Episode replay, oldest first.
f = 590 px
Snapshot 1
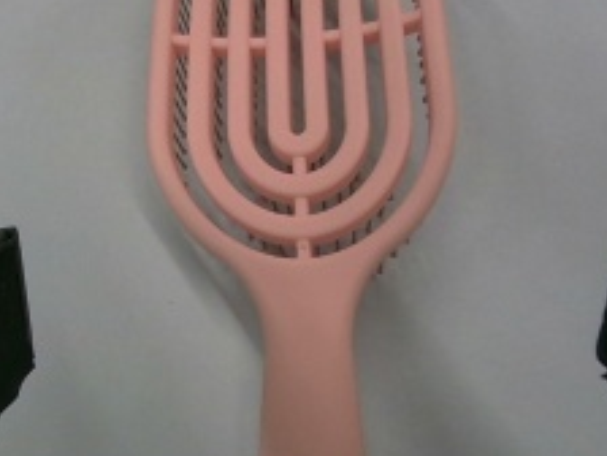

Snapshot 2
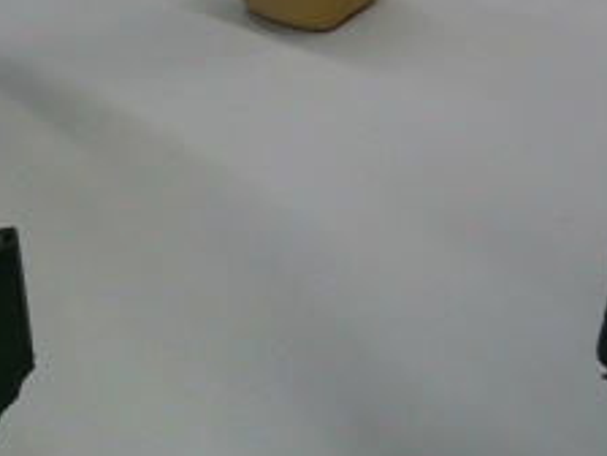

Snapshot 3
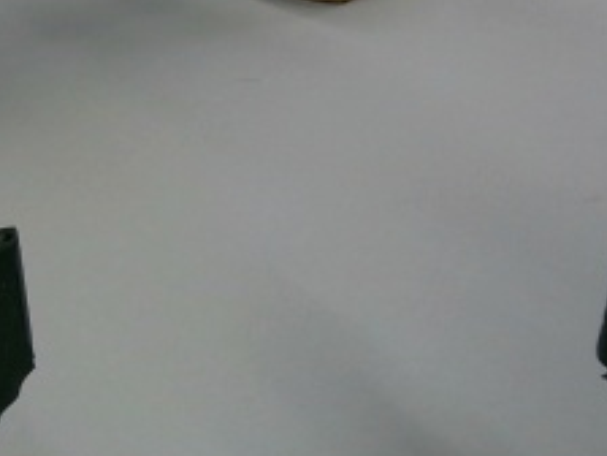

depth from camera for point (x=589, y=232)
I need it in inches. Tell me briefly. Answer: Close to 7.4 inches.
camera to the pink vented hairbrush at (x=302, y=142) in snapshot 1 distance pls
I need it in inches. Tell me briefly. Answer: Somewhere near 5.4 inches.
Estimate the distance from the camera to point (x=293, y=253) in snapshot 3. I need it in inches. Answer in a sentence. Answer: I'd estimate 7.7 inches.
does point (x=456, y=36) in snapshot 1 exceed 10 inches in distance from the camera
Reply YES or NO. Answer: NO.
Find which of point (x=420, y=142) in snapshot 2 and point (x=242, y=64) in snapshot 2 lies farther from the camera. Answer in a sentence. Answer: Point (x=242, y=64) in snapshot 2 sits farther back.
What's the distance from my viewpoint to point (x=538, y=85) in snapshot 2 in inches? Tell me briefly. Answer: Roughly 10.2 inches.
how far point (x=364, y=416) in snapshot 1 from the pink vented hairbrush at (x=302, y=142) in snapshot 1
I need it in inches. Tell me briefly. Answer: Approximately 2.7 inches.
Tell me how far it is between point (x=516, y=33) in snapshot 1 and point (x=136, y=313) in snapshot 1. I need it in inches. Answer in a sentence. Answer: It's about 5.5 inches.
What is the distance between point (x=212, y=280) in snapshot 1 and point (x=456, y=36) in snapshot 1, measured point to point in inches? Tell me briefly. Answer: Looks like 4.2 inches.
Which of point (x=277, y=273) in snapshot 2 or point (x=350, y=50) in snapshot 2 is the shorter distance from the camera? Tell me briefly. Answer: Should be point (x=277, y=273) in snapshot 2.
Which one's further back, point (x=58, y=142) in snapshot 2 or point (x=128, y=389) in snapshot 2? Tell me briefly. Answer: Point (x=58, y=142) in snapshot 2.
